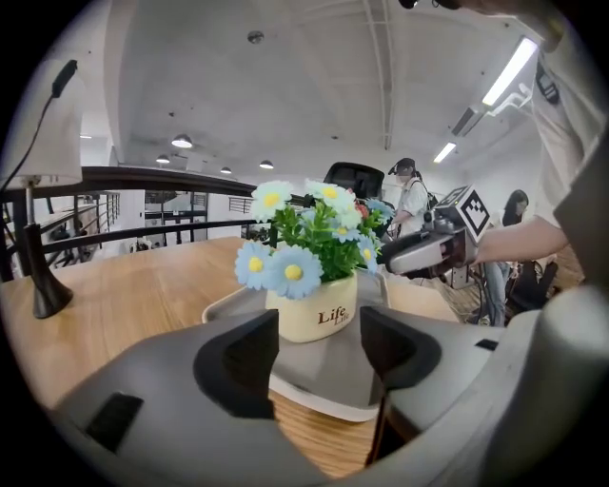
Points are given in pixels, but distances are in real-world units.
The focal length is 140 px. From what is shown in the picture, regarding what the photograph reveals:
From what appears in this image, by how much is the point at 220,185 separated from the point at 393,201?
486.5 cm

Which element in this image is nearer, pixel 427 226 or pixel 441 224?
pixel 441 224

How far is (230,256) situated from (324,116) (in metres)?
4.281

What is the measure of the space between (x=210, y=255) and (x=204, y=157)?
649.2 centimetres

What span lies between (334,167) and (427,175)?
4.977 meters

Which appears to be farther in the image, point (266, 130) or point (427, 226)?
point (266, 130)

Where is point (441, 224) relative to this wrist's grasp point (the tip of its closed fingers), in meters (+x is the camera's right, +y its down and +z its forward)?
(0.183, -0.077, 0.061)

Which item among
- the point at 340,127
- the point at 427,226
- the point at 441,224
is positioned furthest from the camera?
the point at 340,127

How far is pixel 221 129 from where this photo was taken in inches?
137.21

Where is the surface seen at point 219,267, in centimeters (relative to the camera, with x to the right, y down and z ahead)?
(-23.5, 6.9, 32.1)

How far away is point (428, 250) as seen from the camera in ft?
0.488

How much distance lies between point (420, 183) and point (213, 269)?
62.03 inches

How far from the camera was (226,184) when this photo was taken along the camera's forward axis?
0.653 meters

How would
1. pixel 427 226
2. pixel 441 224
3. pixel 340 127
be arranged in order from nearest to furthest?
pixel 441 224, pixel 427 226, pixel 340 127

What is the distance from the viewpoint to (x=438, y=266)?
6.25 inches

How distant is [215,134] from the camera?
12.105 feet

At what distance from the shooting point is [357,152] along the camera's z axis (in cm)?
423.8

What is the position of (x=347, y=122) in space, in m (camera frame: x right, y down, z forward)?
(0.946, -3.203, 3.168)

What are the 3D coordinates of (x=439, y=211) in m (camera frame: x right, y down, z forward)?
(0.200, -0.046, 0.181)

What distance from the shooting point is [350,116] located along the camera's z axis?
114.29 inches

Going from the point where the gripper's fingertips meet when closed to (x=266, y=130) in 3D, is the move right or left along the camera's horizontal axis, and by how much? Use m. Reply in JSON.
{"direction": "left", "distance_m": 1.481}

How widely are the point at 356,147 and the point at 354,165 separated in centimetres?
467.7

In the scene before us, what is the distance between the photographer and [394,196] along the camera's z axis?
419.7 cm

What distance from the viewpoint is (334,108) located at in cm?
271.1

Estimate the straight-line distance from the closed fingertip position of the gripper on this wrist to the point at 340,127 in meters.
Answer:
4.790

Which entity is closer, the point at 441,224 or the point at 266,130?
the point at 441,224
